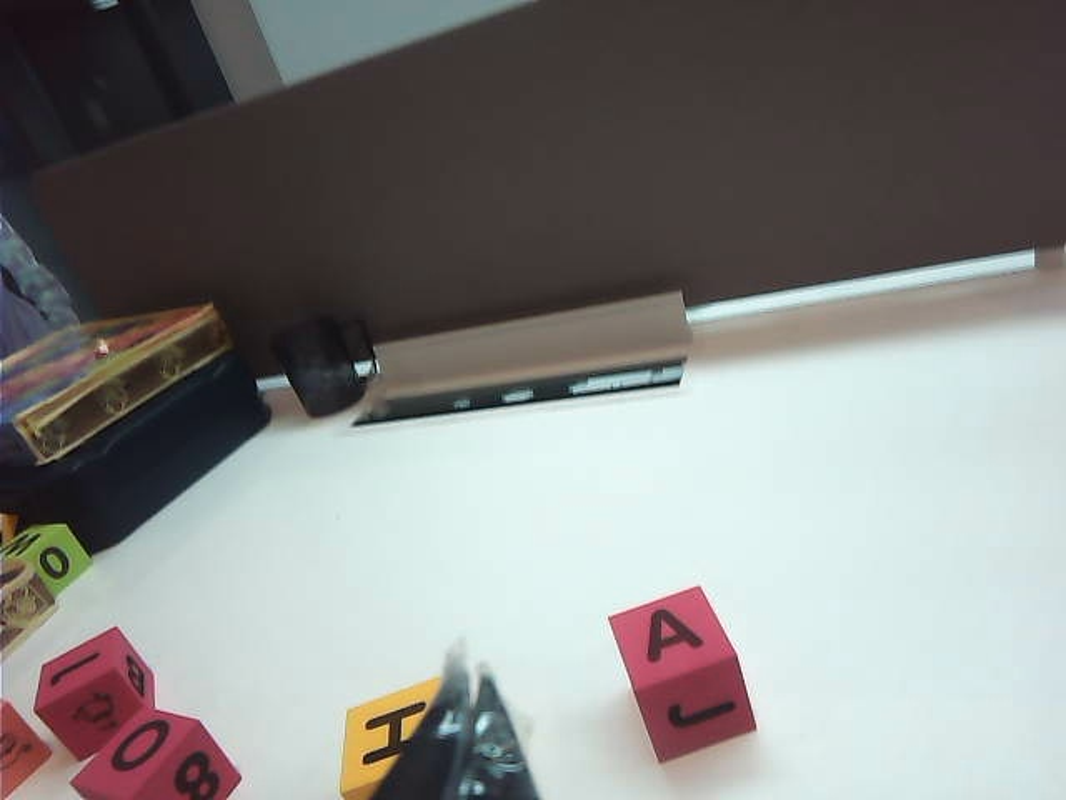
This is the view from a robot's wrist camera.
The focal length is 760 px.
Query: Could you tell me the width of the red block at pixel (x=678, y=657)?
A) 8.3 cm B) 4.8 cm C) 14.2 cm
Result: B
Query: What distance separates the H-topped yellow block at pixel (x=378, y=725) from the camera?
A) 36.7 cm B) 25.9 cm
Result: A
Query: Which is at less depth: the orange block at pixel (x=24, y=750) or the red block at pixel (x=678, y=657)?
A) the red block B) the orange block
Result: A
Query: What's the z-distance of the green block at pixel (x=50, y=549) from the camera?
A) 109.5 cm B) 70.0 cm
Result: B
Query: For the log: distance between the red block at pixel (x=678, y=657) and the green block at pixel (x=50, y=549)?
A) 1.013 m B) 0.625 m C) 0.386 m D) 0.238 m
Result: B
